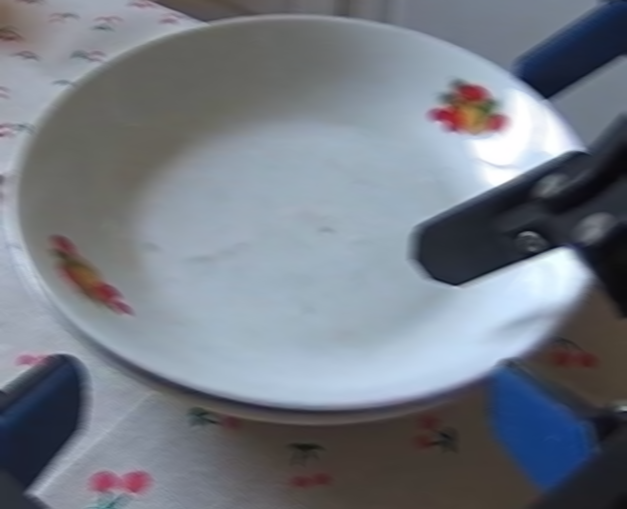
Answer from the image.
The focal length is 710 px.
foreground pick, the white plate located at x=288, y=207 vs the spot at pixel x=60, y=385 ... The spot at pixel x=60, y=385
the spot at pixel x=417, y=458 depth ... 7.2 inches
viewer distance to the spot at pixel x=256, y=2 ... 41.6 inches
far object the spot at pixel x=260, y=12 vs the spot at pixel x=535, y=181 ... The spot at pixel x=260, y=12
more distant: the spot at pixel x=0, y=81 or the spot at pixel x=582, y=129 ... The spot at pixel x=582, y=129
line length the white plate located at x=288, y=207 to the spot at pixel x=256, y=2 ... 36.1 inches
